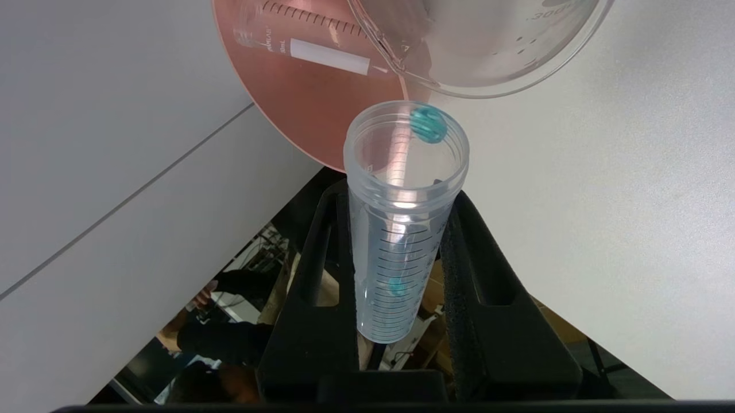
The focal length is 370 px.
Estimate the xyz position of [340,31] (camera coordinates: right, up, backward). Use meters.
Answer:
(-0.014, 0.106, -0.227)

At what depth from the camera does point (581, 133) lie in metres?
0.222

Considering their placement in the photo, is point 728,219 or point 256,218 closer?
point 728,219

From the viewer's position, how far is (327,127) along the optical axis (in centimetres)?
28.7

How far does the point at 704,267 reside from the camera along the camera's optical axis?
23.2 centimetres

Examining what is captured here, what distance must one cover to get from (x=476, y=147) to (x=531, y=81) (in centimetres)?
18.5

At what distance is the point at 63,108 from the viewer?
0.255m

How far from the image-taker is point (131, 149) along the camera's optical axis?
32.8 centimetres

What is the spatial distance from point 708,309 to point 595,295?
0.244 ft

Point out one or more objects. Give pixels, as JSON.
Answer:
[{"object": "container", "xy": [488, 52]}]

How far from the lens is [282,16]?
8.95 inches

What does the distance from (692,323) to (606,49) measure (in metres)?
0.223

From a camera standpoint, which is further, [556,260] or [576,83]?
[556,260]

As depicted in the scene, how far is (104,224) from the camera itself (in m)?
0.357

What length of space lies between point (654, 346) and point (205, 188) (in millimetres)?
494

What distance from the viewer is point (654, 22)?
0.165 m

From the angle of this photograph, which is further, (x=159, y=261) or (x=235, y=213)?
(x=235, y=213)

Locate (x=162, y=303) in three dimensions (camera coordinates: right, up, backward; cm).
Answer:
(-30.5, -15.1, -55.9)
